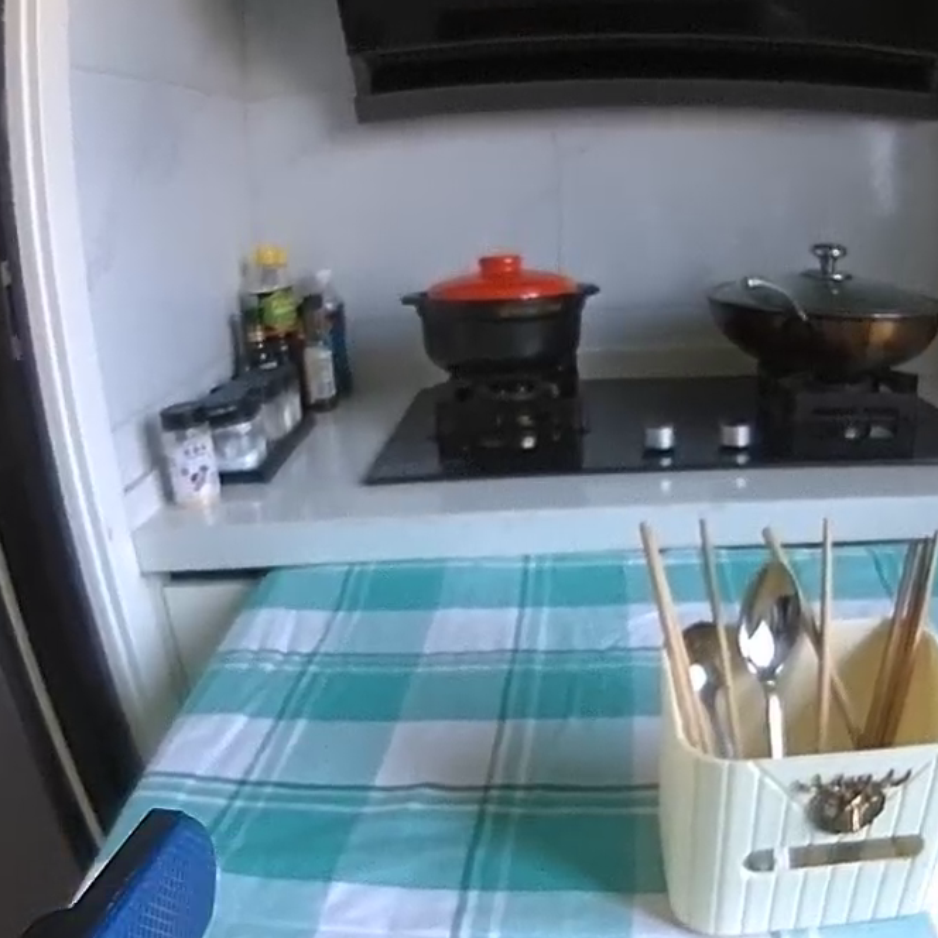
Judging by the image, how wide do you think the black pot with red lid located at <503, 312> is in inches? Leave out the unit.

7.8

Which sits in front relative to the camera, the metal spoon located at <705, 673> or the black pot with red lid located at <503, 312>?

metal spoon

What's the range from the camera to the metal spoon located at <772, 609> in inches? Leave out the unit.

18.7

